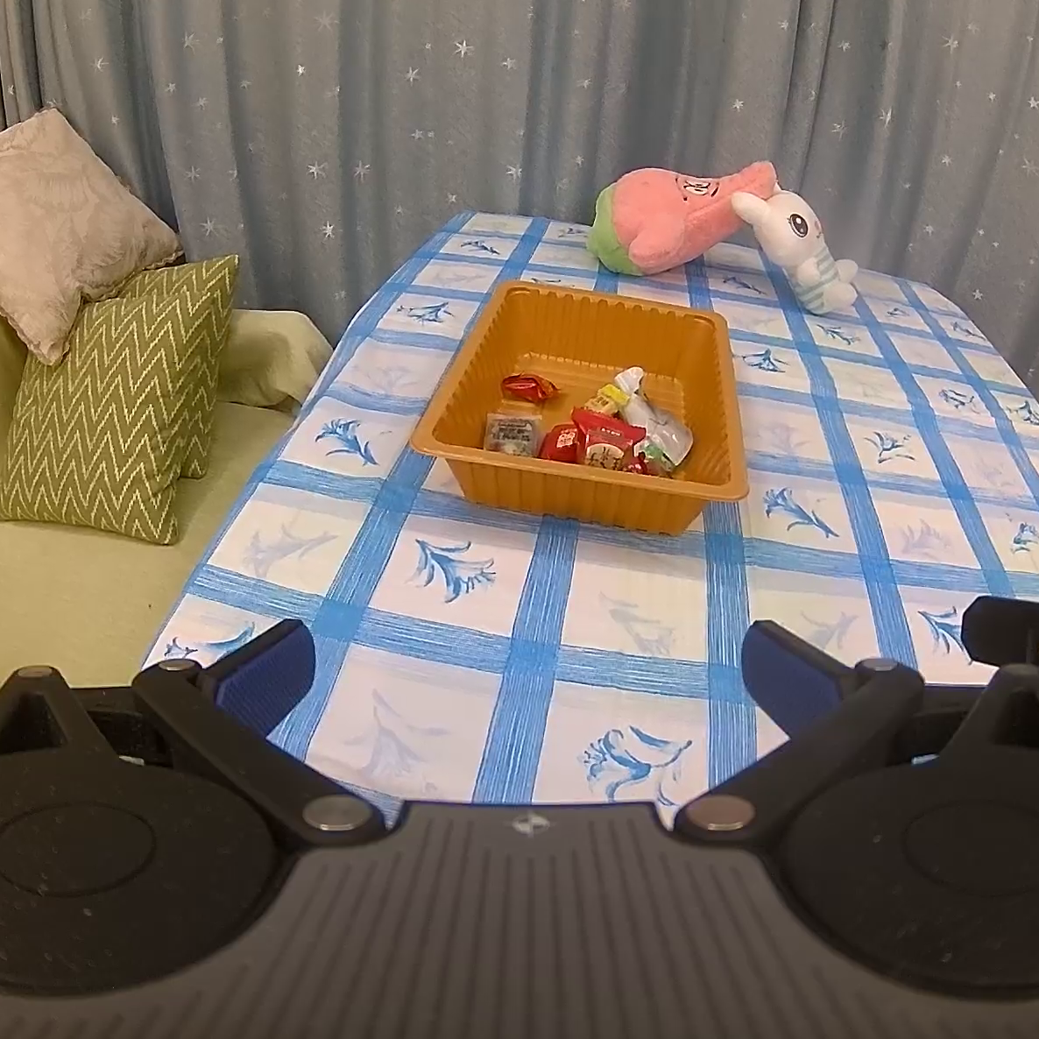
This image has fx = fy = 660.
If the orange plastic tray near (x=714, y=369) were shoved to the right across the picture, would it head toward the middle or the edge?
the edge
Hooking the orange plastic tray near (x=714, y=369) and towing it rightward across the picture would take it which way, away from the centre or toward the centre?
away from the centre
